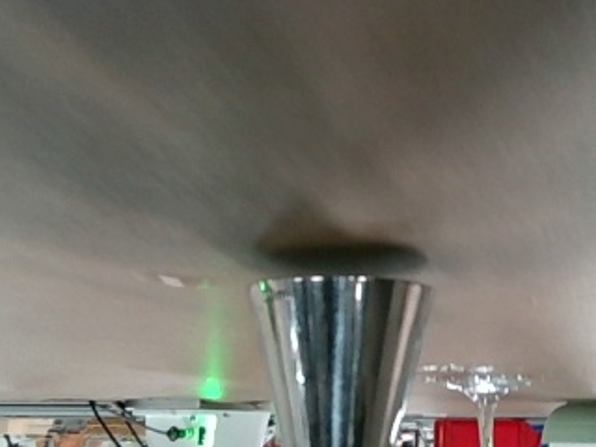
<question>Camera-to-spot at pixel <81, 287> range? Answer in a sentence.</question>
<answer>That's 196 millimetres.</answer>
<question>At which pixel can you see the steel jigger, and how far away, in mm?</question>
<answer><336, 388>, 139 millimetres</answer>
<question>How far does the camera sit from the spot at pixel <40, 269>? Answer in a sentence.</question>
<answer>The camera is 173 millimetres from the spot at pixel <40, 269>.</answer>
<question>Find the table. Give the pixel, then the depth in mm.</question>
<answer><377, 82>, 76 millimetres</answer>
